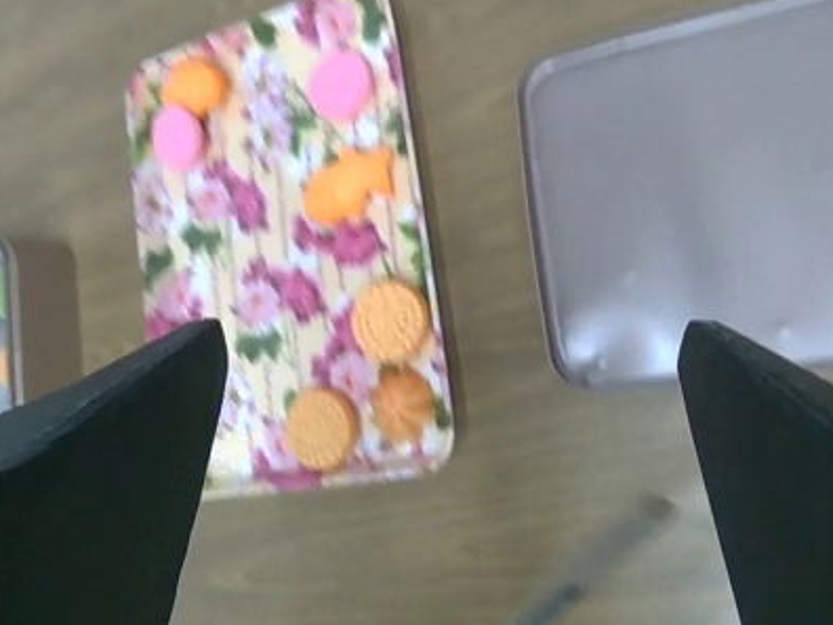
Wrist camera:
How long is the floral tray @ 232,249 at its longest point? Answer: 29.9 cm
